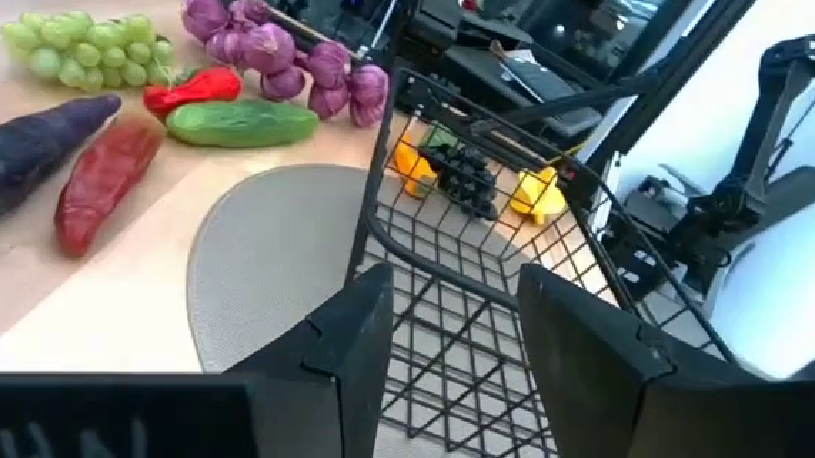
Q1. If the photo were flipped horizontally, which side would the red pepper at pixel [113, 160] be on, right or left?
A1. Right

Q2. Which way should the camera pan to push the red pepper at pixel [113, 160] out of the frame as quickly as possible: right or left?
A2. Right

